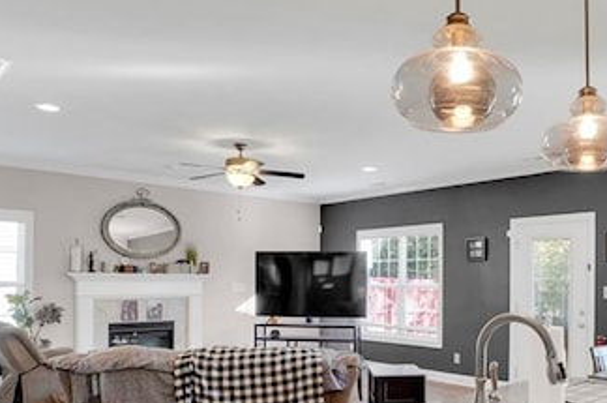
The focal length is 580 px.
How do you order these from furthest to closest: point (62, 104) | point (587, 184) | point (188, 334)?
point (188, 334) → point (587, 184) → point (62, 104)

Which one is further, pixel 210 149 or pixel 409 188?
pixel 409 188

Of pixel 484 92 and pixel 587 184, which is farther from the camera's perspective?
pixel 587 184

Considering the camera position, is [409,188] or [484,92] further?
[409,188]

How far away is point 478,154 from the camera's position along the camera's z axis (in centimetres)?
579

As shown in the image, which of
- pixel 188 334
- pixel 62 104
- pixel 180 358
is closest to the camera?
pixel 180 358

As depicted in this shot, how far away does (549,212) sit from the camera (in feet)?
19.9

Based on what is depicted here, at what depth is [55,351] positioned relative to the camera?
243 inches

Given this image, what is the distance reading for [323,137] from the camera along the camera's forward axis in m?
5.38

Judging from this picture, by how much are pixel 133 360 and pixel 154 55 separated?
1885 mm

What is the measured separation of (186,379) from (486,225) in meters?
4.22

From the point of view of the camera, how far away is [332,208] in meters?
9.16

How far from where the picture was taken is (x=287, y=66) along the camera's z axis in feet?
12.0

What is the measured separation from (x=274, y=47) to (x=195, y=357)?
198 cm

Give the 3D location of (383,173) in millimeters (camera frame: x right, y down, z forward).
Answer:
(973, -326, 6972)

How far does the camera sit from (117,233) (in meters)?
7.39

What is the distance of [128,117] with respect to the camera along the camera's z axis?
16.3ft

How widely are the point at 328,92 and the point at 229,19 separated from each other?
45.1 inches

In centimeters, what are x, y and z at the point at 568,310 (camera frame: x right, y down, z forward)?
(283, 114, 577)

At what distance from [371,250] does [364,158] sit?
254 centimetres

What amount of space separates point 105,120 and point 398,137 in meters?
2.40

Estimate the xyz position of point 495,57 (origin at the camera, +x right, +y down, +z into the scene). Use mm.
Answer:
(541, -402, 1621)

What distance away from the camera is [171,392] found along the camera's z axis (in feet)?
12.9
